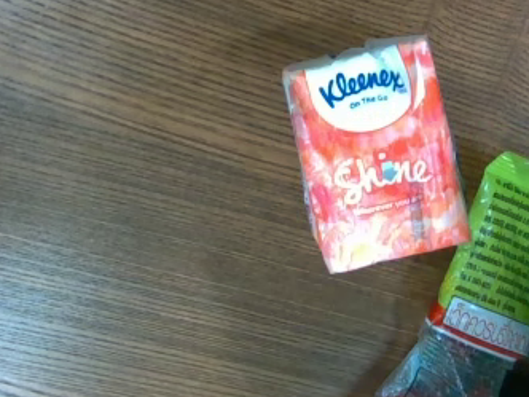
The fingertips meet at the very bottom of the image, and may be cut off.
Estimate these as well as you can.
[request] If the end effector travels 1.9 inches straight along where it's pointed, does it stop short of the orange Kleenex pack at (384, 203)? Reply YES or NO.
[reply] YES
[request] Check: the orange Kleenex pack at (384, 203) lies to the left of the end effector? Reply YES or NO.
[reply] NO
